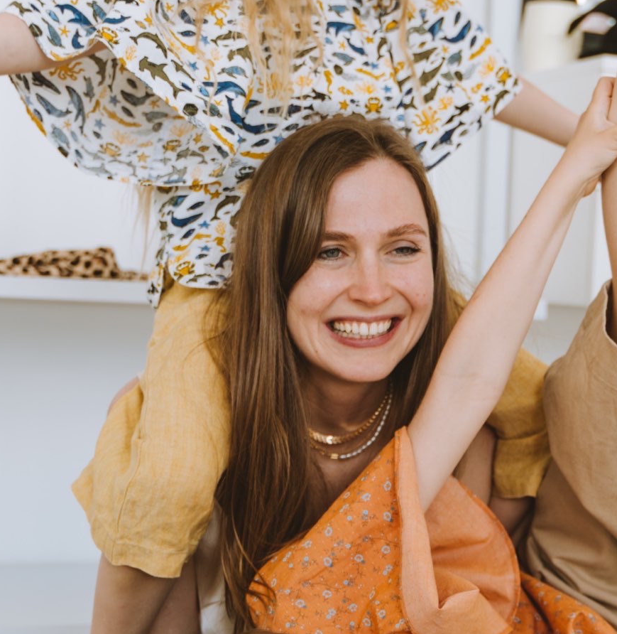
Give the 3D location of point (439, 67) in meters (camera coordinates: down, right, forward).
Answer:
(-0.26, 0.14, 1.48)

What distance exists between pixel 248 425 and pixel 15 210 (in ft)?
3.60

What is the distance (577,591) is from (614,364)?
0.72 feet

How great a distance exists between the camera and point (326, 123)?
125cm

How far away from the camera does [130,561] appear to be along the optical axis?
1.14 m

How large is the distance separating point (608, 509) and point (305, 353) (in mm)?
278

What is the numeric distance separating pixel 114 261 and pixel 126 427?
73 centimetres

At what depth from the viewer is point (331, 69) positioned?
1385 millimetres

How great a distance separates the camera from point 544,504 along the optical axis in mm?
1204

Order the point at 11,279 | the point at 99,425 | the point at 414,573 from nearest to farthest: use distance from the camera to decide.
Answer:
the point at 414,573, the point at 11,279, the point at 99,425

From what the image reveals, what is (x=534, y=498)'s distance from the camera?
125 centimetres

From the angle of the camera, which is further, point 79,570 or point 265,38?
point 79,570

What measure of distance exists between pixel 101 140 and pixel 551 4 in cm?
97

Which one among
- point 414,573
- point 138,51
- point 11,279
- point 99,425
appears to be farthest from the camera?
point 99,425

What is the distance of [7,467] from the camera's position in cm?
217

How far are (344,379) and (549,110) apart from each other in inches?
18.6

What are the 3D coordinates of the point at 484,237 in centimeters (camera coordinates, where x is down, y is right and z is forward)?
(-12, 26, 210)

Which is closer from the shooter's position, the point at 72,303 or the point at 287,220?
the point at 287,220

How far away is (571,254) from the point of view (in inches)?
78.4

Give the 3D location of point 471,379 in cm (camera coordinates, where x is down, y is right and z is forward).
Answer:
(5, 12, 108)

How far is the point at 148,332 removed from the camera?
7.48 feet

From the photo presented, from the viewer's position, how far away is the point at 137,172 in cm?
143
